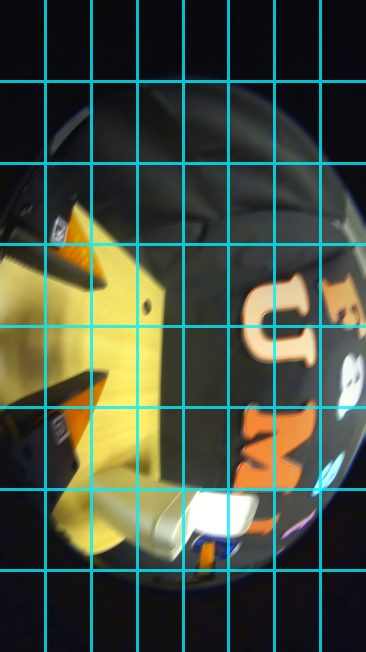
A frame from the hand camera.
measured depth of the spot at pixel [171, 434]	0.398 m
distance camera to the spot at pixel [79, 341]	0.245 m
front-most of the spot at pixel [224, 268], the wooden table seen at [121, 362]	The wooden table seen at [121, 362]
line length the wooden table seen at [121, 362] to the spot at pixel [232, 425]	0.329 m
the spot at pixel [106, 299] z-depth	0.316 m
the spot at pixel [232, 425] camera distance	0.337 m
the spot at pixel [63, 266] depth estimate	0.071 m
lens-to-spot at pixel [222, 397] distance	0.363 m
